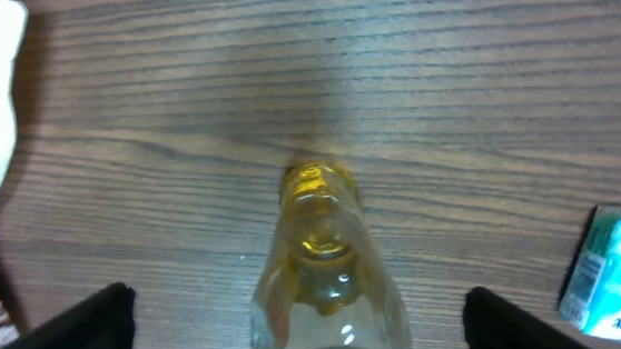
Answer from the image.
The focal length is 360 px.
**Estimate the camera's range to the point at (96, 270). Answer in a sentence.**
The depth is 9.0 inches.

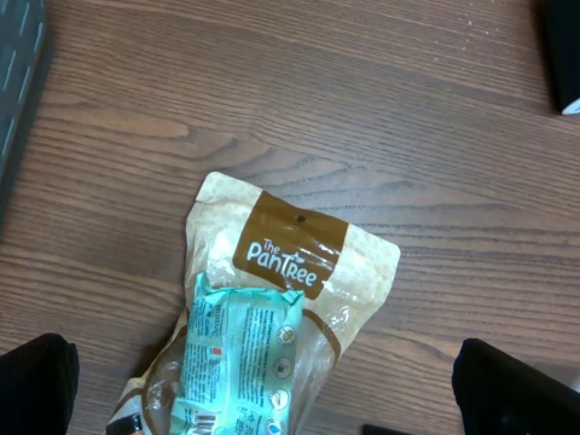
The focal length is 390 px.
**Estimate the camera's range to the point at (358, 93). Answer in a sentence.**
The depth is 12.9 inches.

